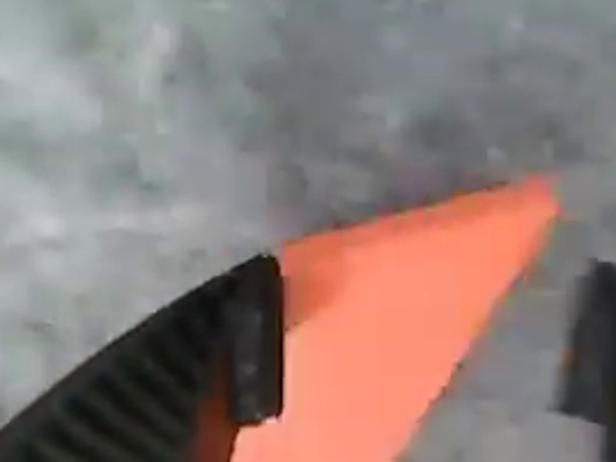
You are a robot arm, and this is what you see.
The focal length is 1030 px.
The camera sees the spot at (591,162) at a depth of 12.7 centimeters.
Relative to the camera, the spot at (19,297) sits at a depth of 14.3 centimeters.
The camera is separated from the spot at (325,260) by 12.5 centimeters.
